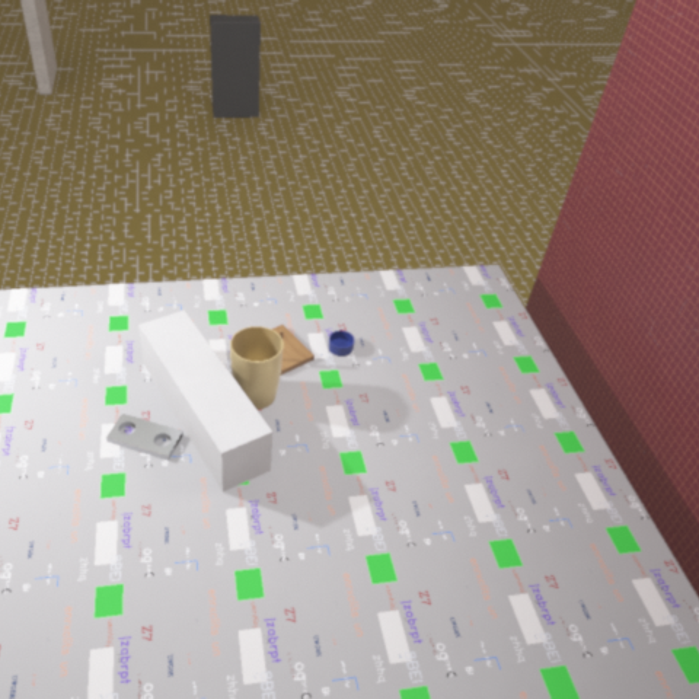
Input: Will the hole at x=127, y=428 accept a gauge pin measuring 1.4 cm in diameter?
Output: Yes
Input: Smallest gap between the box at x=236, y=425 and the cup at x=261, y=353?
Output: Roughly 1.2 cm
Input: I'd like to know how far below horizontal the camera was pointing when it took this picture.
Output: Roughly 43°
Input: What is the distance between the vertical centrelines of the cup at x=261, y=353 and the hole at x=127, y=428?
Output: Roughly 18.3 cm
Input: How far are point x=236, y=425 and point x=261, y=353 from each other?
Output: Roughly 16.1 cm
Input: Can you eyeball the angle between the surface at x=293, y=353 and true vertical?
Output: Roughly 90°
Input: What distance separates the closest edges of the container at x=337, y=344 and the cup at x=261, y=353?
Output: Roughly 11.1 cm
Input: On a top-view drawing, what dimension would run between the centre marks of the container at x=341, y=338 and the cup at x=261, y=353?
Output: Roughly 16.3 cm
